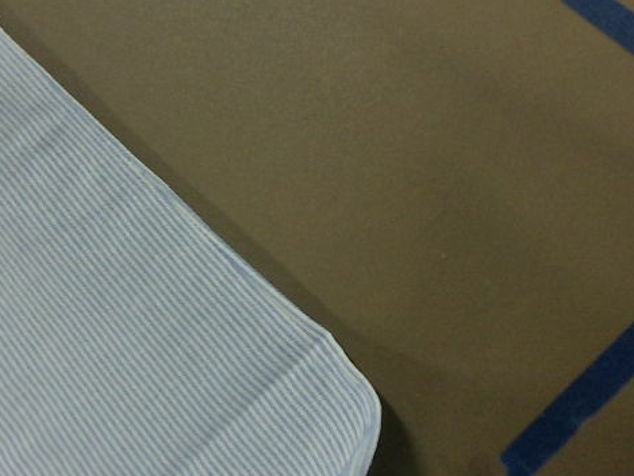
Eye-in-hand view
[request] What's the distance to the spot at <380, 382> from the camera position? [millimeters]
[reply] 195 millimeters
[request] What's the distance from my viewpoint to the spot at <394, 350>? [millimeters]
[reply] 195 millimeters
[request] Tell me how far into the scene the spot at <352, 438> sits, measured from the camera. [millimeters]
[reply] 190 millimeters
